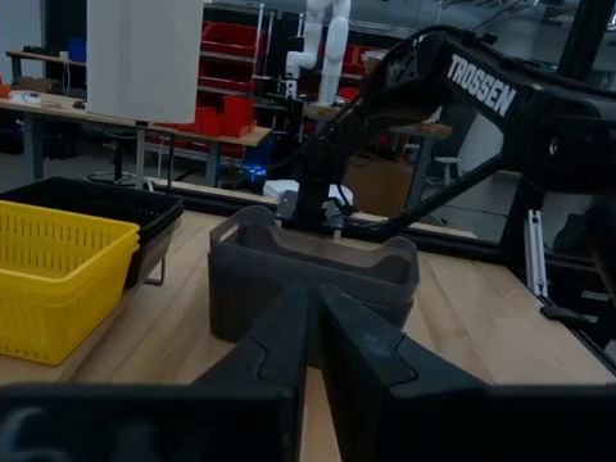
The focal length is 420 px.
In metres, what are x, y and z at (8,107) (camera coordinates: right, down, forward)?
(-1.647, -0.681, 2.162)

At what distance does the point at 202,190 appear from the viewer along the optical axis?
85.8 centimetres

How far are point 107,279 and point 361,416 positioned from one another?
0.274 meters

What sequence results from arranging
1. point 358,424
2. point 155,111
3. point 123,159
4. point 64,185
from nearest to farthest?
point 358,424 < point 64,185 < point 155,111 < point 123,159

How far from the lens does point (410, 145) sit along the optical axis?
9.320 ft

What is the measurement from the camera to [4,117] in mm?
3295

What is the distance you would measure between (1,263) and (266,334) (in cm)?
38.7

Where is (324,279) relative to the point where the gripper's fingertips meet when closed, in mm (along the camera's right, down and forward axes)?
(10, 21, 245)

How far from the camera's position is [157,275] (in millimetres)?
503

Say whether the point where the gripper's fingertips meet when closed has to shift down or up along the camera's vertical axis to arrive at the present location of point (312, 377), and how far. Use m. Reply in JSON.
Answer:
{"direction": "down", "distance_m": 0.113}

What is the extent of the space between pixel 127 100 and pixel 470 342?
54.7 cm

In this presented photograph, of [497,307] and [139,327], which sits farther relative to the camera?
[497,307]

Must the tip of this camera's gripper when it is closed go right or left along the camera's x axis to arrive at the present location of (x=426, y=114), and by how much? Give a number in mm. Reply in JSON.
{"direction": "right", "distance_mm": 134}

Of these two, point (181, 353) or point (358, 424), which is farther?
point (181, 353)

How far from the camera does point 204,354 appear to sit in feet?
1.237

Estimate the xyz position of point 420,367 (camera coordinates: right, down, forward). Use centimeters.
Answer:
(1.7, 2.1, 6.5)

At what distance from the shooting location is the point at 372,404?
0.219ft

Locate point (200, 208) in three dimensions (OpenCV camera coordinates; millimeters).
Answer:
(-203, -42, 772)

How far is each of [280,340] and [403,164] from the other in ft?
8.864

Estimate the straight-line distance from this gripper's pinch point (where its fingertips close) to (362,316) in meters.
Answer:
0.026

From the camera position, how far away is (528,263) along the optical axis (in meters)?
0.710

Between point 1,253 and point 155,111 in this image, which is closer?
point 1,253

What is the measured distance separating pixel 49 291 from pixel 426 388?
0.822 ft

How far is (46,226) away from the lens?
34.0 cm

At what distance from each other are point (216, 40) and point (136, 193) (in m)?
3.824

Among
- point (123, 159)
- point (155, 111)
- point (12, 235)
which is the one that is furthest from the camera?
point (123, 159)

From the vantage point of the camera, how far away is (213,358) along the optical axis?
14.67 inches
